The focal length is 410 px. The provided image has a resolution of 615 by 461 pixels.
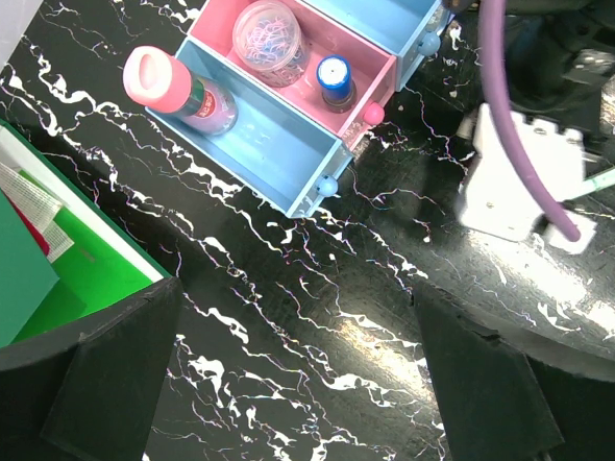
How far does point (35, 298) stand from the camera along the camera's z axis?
301mm

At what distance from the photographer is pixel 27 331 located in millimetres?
452

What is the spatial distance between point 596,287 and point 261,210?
0.313 m

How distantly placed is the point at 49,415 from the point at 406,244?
34.2 centimetres

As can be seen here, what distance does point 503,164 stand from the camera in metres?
0.221

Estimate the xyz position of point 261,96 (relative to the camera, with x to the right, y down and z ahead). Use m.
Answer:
(-0.046, -0.132, 0.400)

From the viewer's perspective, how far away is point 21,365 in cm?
6.8

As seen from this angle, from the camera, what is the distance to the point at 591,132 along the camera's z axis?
0.795 feet

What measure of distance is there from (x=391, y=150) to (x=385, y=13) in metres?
0.131

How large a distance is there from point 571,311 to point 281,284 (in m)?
0.264

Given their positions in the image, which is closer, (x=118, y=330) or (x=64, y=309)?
(x=118, y=330)

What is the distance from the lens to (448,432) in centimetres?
11.6

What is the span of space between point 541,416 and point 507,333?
2.6 centimetres

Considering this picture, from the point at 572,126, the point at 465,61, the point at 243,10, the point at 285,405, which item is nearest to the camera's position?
the point at 572,126

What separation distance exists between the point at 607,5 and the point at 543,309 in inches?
10.12

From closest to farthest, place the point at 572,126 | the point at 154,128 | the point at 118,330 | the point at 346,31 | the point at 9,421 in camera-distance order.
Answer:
the point at 9,421, the point at 118,330, the point at 572,126, the point at 346,31, the point at 154,128

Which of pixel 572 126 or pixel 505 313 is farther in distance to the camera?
pixel 505 313

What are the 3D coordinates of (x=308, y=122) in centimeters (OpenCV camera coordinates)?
(0.0, -8.7, 33.1)

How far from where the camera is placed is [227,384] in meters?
0.414

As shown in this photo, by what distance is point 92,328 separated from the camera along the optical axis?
94 mm

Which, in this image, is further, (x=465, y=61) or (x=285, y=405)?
(x=285, y=405)

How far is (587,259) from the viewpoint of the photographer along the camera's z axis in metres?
0.355

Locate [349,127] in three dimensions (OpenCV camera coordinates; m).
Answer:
(0.034, -0.082, 0.327)
